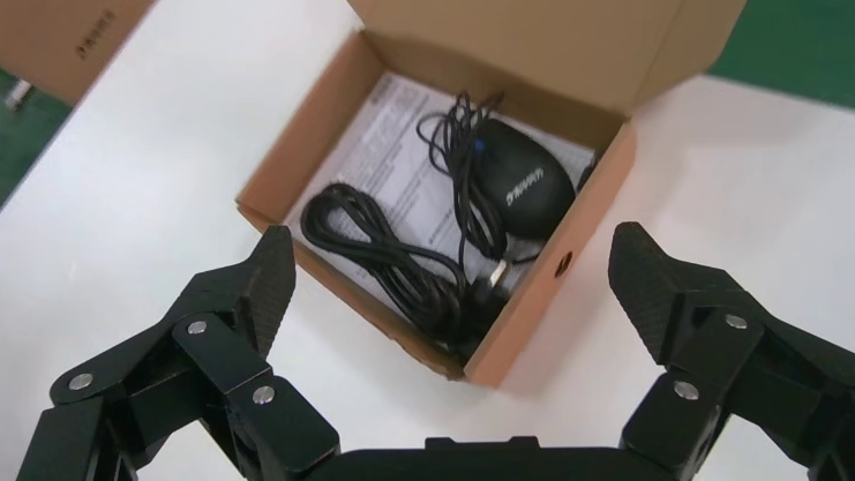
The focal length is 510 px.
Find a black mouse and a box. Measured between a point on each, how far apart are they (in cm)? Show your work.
Black mouse: pixel (520, 175), depth ≈ 32.1 cm
Box: pixel (572, 19), depth ≈ 31.5 cm
Gap across the image ≈ 10.3 cm
Depth gap = 32.1 - 31.5 = 0.6 cm
Total distance = √(gap across the image² + depth gap²) = √(10.3² + 0.6²) = 10.3 cm
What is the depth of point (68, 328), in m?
0.501
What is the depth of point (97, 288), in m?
0.504
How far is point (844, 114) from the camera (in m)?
0.289
